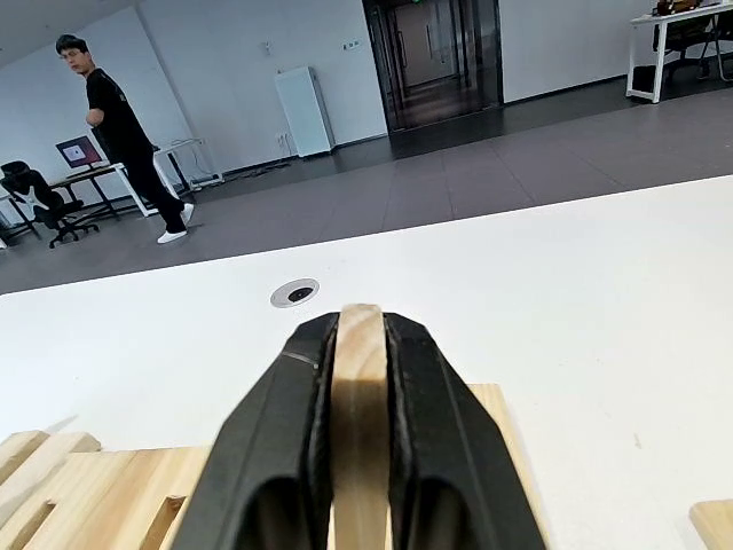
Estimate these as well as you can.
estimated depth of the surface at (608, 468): 17.3 cm
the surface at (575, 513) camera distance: 16.0 cm
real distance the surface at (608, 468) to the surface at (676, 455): 3.3 cm
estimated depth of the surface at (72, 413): 31.7 cm
